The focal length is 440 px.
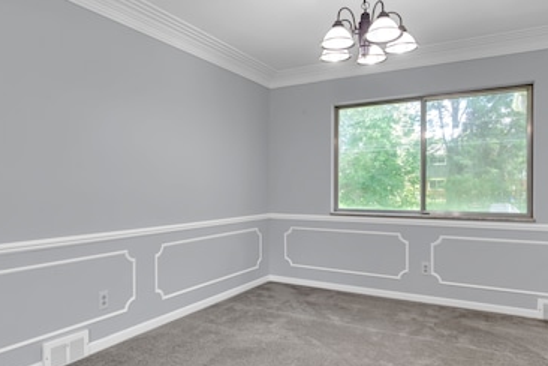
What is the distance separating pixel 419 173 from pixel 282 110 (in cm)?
180

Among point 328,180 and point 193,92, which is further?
point 328,180

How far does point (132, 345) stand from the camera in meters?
3.20

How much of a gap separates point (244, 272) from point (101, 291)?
2.11 metres

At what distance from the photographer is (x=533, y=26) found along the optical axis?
13.5 ft

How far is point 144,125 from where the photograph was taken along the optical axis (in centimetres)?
360

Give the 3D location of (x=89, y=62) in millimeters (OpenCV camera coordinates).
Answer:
(-1327, -854, 3120)

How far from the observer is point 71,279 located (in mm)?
2921

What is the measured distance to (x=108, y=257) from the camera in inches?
127

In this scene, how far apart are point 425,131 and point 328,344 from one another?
8.43ft

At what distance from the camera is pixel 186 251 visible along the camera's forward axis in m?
4.07

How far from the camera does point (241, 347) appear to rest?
326cm

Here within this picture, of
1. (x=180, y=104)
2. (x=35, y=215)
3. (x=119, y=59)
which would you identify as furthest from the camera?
(x=180, y=104)

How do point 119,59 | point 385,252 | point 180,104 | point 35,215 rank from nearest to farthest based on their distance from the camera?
point 35,215
point 119,59
point 180,104
point 385,252

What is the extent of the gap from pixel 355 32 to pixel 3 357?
330cm

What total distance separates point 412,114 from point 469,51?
78 centimetres

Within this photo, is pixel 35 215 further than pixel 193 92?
No

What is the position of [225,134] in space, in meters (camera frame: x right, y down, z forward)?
(-0.53, -0.51, 4.71)

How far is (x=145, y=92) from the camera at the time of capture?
11.9 feet

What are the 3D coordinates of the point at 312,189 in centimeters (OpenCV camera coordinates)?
(44, 9, 533)

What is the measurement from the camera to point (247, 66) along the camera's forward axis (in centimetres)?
503

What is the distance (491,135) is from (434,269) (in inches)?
56.2

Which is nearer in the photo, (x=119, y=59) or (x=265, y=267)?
(x=119, y=59)
